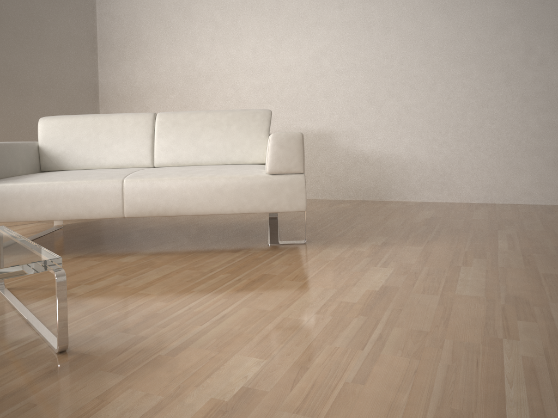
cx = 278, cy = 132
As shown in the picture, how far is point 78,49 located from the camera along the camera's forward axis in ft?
16.2

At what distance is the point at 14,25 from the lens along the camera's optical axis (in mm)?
4292

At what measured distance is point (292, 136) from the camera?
2319 mm

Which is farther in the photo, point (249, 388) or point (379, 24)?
point (379, 24)

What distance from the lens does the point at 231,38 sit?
4.50m

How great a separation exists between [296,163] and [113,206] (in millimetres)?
906

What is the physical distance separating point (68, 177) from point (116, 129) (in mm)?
620

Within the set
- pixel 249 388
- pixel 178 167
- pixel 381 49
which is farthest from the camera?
pixel 381 49

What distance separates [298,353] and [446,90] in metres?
2.94

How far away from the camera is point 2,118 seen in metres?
4.15

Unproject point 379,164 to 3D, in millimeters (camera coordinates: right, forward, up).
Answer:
(830, 3940, -259)

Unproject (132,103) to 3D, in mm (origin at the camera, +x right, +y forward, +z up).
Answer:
(-1531, 4992, 304)

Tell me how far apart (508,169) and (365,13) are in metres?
1.66

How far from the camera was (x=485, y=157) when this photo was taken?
11.8 feet

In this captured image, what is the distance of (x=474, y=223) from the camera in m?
2.85

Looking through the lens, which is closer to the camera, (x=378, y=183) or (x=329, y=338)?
(x=329, y=338)

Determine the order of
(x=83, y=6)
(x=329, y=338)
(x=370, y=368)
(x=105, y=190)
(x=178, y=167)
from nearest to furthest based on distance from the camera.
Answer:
(x=370, y=368)
(x=329, y=338)
(x=105, y=190)
(x=178, y=167)
(x=83, y=6)

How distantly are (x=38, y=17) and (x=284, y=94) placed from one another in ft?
8.06

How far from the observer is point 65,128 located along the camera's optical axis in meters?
2.95

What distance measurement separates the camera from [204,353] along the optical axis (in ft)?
4.07

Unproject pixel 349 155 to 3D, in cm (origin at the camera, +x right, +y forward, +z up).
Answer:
(60, 404, -19)

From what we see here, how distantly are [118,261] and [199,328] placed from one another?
3.17 feet

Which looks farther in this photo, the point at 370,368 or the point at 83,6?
the point at 83,6
